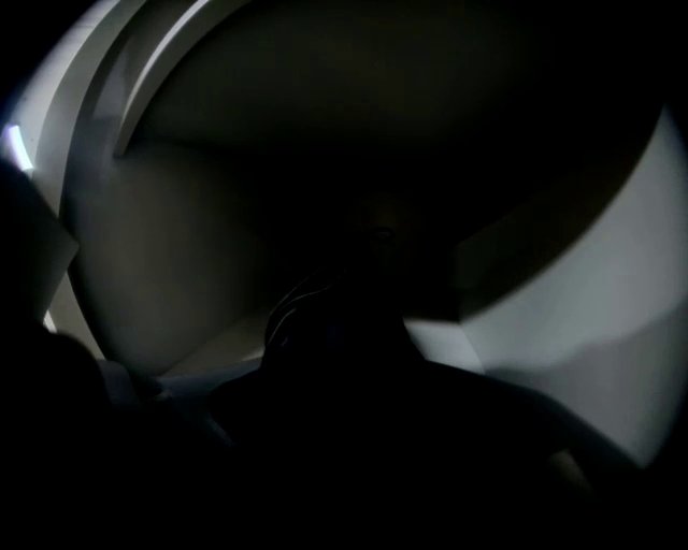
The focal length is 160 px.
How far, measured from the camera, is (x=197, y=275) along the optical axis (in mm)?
133

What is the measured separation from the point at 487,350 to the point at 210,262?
298 millimetres

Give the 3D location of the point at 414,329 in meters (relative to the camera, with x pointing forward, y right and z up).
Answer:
(0.184, 0.084, -0.068)

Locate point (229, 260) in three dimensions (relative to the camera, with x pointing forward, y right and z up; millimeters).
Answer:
(170, -139, 16)

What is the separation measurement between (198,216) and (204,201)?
1.7 cm

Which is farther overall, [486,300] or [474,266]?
[474,266]

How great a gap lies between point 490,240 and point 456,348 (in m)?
0.12

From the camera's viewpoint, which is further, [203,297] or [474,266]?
[474,266]

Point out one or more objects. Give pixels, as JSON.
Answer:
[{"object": "folded umbrella", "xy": [328, 322]}]

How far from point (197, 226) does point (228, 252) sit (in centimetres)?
4.9

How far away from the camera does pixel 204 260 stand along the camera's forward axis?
139 millimetres

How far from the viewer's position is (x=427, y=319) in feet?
0.66

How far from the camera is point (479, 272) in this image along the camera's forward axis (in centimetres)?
15.2

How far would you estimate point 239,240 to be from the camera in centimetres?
17.9

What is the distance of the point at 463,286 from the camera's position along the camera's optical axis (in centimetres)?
18.8

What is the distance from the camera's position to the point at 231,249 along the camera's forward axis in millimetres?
170

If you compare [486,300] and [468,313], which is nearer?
[486,300]

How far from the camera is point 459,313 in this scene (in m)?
0.19
